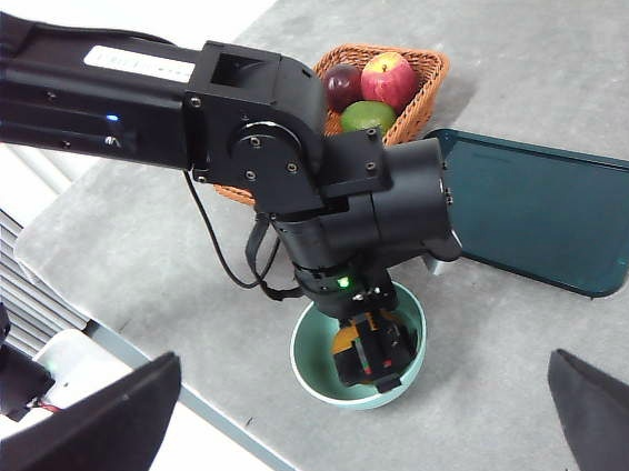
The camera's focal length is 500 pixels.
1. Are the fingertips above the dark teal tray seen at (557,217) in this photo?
no
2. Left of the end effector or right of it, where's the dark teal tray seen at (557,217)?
right
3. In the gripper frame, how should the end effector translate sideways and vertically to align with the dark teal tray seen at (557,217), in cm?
19.2cm right; 8.2cm down
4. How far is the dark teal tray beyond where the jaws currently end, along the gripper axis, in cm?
37.2cm
